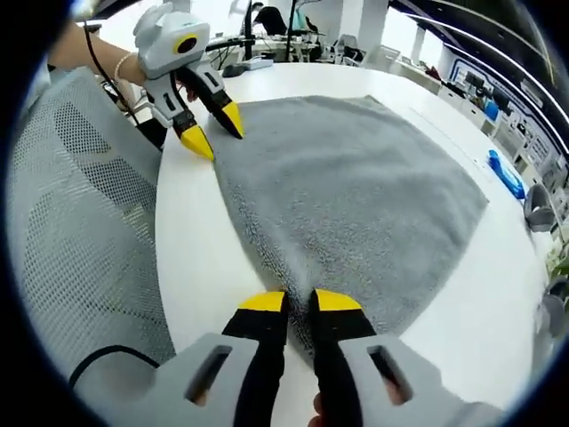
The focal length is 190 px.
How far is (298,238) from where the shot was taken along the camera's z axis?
144 mm

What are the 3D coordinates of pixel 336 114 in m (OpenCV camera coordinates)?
(0.068, -0.153, 0.278)

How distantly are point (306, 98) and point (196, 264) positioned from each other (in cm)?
31.5

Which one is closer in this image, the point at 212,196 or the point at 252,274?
the point at 252,274

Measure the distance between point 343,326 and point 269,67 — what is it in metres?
0.700

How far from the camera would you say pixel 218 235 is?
143mm

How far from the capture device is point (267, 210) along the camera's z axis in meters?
0.159

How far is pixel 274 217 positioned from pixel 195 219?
7.1 centimetres

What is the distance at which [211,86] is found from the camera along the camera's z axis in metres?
0.176

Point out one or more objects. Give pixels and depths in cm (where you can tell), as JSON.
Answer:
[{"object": "mesh chair", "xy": [80, 222]}, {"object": "towel", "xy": [356, 187], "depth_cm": 18.1}]

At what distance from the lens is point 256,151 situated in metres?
0.204

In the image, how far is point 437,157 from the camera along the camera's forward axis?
0.804 feet

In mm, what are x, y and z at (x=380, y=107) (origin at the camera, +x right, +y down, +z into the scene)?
(189, -221, 342)

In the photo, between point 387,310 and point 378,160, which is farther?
point 378,160

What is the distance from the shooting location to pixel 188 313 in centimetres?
10.2

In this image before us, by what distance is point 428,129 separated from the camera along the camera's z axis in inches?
12.60

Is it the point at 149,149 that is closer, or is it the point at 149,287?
the point at 149,287

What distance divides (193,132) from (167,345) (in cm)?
19.9
